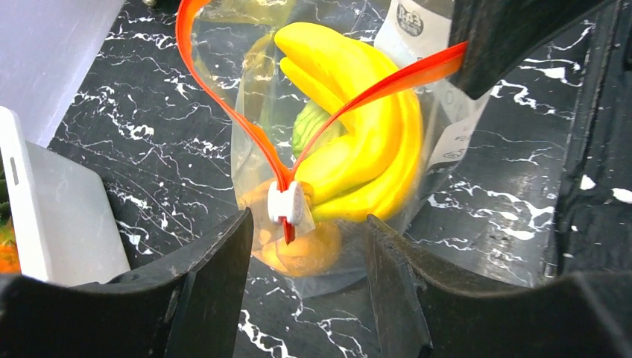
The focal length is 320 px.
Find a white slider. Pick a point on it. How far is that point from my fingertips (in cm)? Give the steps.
Where the fingertips would meet: pixel (305, 222), depth: about 14.9 cm
White slider: pixel (284, 201), depth: about 14.2 cm
Forward = object depth - fingertip depth = 14.2 - 14.9 = -0.7 cm
Right of the fingertips: about -0.9 cm
Down from the fingertips: about -1.0 cm
Straight-line distance = sqrt(forward^2 + right^2 + down^2) = sqrt((-0.7)^2 + (-0.9)^2 + (-1.0)^2) = 1.5 cm
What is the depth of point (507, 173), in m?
0.323
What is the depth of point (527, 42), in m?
0.118
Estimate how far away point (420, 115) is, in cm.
19.0
